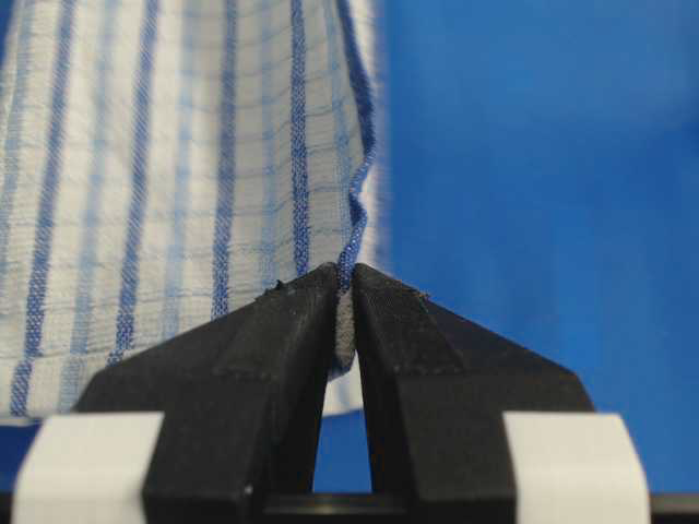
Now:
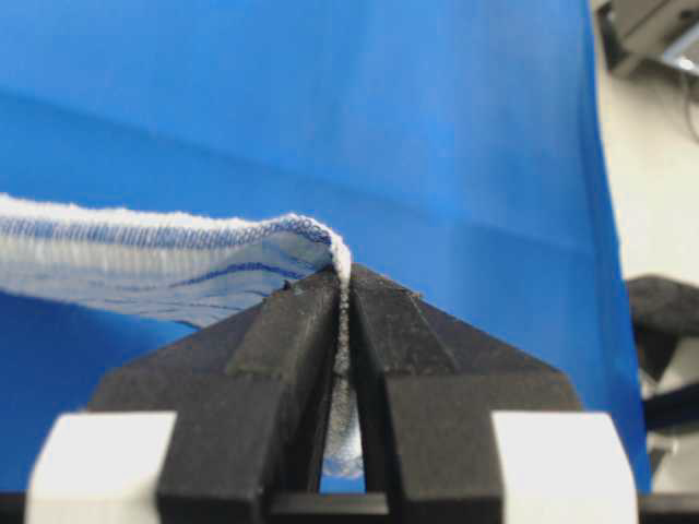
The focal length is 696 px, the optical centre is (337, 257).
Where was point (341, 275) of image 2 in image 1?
moved
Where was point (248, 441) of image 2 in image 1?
on the gripper
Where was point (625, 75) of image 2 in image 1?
out of view
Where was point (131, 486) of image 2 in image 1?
on the gripper
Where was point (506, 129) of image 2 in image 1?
out of view
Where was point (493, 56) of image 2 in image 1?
out of view
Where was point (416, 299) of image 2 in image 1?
on the gripper
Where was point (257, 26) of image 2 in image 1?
out of view
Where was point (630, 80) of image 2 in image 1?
out of view
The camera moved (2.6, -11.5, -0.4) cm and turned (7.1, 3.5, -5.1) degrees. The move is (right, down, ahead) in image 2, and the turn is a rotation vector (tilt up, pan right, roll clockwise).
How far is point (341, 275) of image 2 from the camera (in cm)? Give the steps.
Match in image 1: it moved, so can't triangulate
Depth ≈ 14.1 cm
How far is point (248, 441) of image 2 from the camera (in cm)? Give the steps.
Match in image 1: it moves with the camera, so can't triangulate
Depth ≈ 7.5 cm
